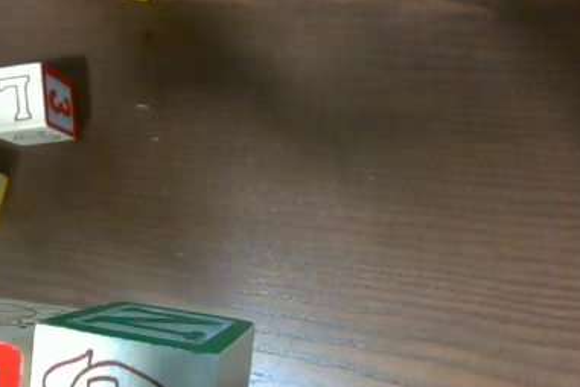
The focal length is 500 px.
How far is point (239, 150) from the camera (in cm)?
23.6
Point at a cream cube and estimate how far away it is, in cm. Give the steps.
Location: (28, 90)
Endpoints: (24, 64), (33, 144)
Span in pixels = sqrt((33 - 24)^2 + (144 - 64)^2) = 81 px
True span: about 3.6 cm
Distance from the camera = focal length * true span / span in pixels = 500 * 3.6 / 81 = 22.2 cm
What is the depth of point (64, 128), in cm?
23.6
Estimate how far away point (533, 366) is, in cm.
22.1
